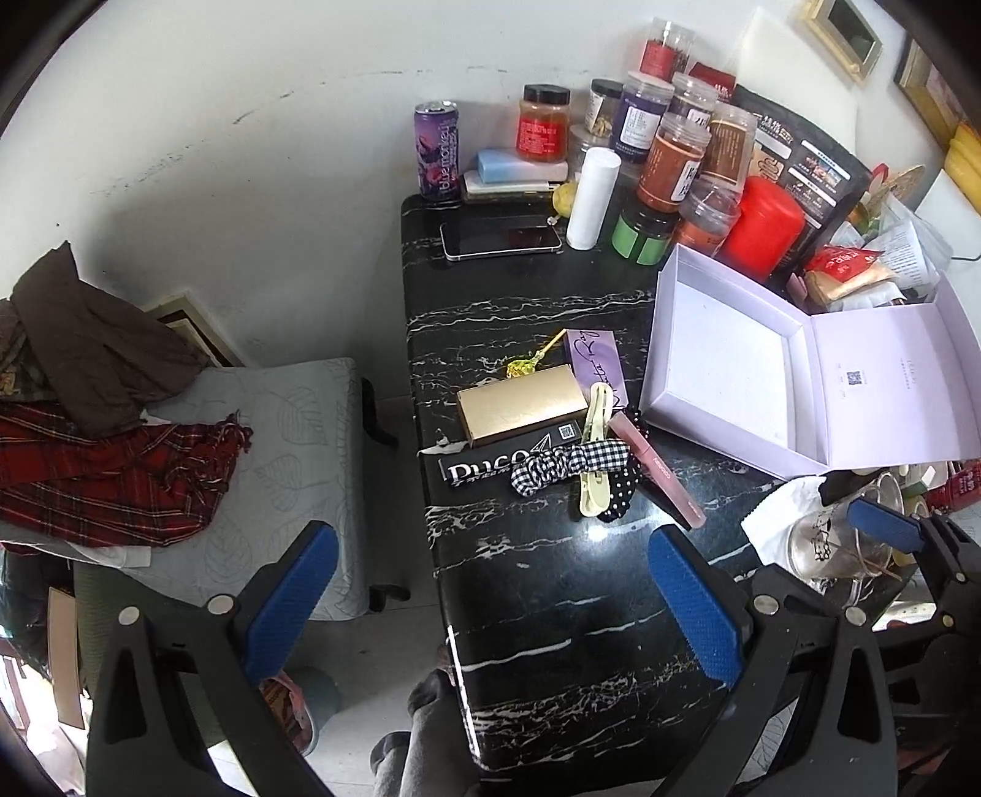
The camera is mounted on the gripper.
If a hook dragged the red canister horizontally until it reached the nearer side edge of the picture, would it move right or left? Right
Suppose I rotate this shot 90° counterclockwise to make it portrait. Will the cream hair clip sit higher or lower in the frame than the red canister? Lower
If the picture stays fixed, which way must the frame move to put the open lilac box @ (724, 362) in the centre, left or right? Right
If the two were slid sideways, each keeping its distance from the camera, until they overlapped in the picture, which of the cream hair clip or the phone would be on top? The cream hair clip
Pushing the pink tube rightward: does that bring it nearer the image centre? No
